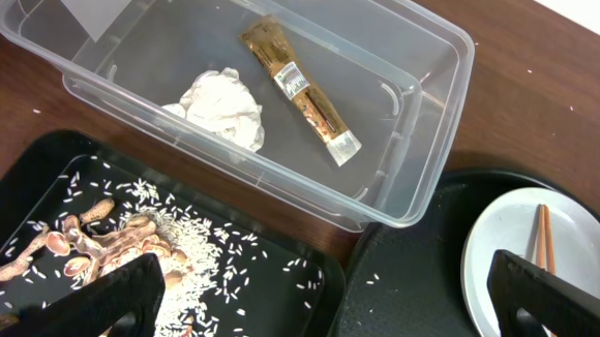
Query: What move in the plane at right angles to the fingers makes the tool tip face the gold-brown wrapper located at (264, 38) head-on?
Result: left by 65 millimetres, up by 26 millimetres
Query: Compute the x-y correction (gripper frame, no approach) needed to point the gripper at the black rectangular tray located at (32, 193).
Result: left by 242 millimetres, down by 79 millimetres
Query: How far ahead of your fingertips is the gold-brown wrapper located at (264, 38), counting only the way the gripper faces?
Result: 284 millimetres
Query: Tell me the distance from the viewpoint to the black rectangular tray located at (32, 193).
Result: 273 millimetres
